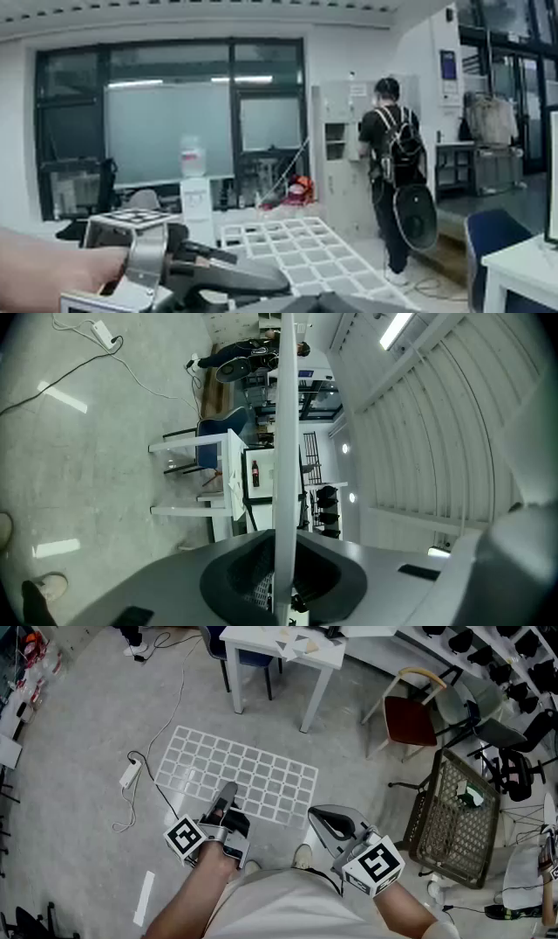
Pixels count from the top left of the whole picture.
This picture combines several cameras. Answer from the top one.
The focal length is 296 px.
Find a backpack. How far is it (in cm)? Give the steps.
Location: (388, 145)
Edges: (399, 108), (403, 176)
Apparent size = sqrt((403 - 399)^2 + (176 - 108)^2) = 68 px
Physical size ≈ 48.4 cm
Distance = focal length * physical size / apparent size = 296 * 48.4 / 68 = 210.7 cm
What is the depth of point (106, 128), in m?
3.10
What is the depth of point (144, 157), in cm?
320.5
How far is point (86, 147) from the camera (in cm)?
305.6
